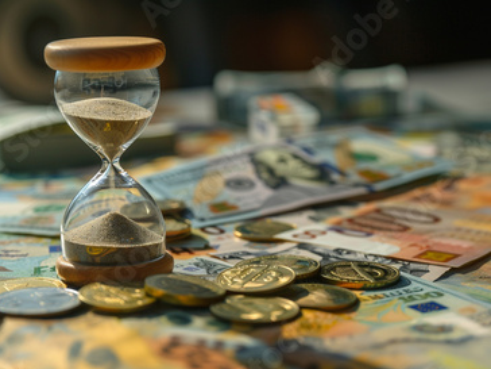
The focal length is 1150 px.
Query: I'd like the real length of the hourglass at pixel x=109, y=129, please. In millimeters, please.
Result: 61
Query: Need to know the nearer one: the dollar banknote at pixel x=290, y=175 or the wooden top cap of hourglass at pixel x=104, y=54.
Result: wooden top cap of hourglass
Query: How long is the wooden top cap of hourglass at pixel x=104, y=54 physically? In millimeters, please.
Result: 29
